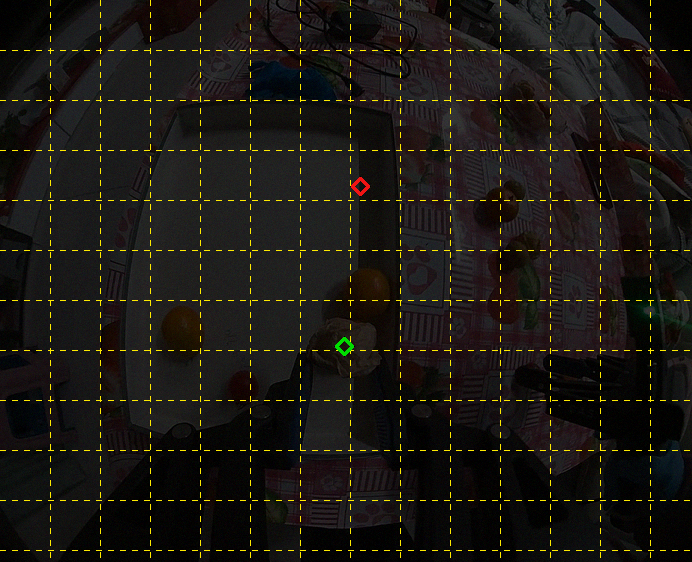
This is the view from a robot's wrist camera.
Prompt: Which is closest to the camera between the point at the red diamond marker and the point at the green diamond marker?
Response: The point at the green diamond marker is closer.

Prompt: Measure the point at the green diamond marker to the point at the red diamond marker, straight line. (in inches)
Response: About 6.6 inches apart.

